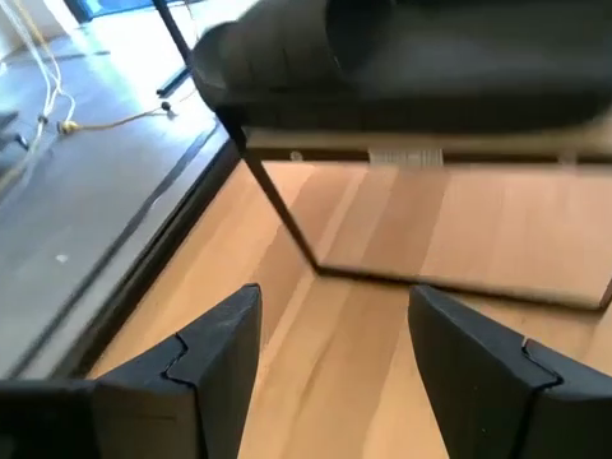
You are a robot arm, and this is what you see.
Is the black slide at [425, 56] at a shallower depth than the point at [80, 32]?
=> yes
